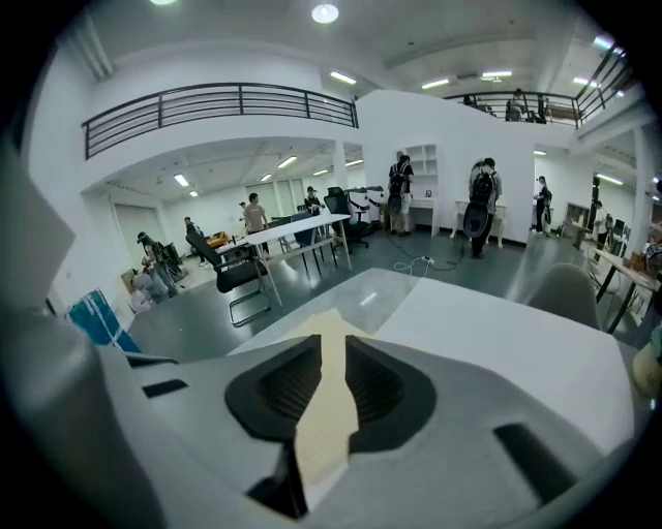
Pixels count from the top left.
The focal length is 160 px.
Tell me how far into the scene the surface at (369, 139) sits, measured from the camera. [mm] ~3580 mm
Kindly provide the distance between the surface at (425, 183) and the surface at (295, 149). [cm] ~388.9 cm
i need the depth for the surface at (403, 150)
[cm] ~293.6 cm
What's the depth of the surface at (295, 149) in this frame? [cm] ~422.9 cm
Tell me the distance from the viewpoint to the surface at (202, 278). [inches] ~114.7 in
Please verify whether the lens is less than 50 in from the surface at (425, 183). No
